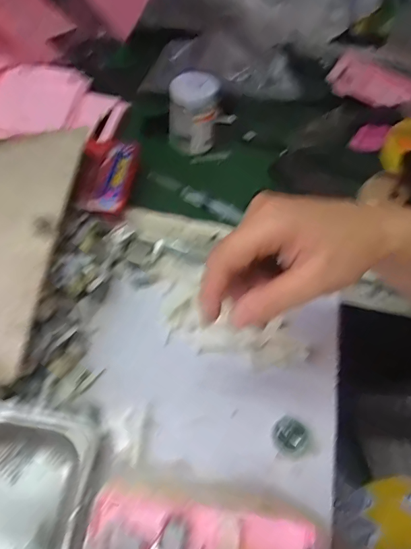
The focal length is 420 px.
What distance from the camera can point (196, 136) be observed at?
604mm

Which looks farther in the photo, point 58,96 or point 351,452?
point 351,452

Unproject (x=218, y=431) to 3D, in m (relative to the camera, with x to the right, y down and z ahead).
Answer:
(0.012, 0.144, 0.380)

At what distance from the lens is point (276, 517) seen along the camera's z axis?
0.31m

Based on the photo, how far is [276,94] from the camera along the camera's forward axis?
70.2 centimetres

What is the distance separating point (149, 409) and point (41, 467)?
0.10 metres

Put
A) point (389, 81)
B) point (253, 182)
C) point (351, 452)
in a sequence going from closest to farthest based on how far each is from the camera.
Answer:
point (253, 182) < point (389, 81) < point (351, 452)

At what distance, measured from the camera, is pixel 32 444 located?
0.37 metres

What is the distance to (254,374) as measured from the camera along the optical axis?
0.42m

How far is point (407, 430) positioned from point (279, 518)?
671 mm

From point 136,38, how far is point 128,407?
70.7cm

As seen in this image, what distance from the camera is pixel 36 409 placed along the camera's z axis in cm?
35.5

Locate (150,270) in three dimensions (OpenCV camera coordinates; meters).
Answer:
(-0.062, -0.004, 0.471)

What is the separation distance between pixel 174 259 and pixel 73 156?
0.16 m

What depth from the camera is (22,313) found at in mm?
357

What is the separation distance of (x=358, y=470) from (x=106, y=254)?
830 millimetres

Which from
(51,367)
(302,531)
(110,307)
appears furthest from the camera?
(110,307)

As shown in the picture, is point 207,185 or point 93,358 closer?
point 93,358

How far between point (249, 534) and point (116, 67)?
2.476 feet

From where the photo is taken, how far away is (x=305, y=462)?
0.36 metres

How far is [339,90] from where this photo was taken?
2.431 ft

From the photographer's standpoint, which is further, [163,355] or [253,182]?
[253,182]

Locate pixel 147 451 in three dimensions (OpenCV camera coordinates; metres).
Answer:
(-0.050, 0.152, 0.357)
